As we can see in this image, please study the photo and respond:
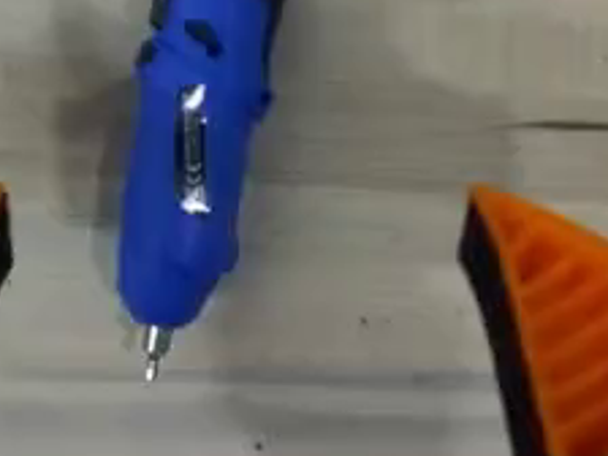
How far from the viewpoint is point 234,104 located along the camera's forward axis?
1.239ft

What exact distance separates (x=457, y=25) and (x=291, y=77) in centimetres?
7.5

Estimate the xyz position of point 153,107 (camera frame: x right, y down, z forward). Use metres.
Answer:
(-0.058, -0.046, 0.373)

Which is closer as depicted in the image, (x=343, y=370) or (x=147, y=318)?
(x=147, y=318)

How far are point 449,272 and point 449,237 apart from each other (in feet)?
0.053

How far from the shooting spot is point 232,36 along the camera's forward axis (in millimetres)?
372

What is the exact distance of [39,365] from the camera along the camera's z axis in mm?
424

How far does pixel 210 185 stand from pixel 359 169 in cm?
8.3

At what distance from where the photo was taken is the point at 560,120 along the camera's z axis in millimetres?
448

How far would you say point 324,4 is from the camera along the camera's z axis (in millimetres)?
416

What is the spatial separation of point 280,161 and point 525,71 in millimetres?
114

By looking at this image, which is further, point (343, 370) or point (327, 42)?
point (343, 370)

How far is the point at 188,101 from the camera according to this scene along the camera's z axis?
37.0 cm

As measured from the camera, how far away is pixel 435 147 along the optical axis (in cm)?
43.9

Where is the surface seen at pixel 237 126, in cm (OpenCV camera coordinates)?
(-2.6, -3.9, 38.0)

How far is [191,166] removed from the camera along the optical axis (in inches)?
14.69

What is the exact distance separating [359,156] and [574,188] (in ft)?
0.325

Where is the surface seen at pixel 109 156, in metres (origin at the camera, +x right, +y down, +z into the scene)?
(-0.082, -0.030, 0.411)

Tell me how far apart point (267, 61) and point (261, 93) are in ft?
0.044

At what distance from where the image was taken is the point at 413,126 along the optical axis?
435 mm

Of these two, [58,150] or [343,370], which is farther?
[343,370]
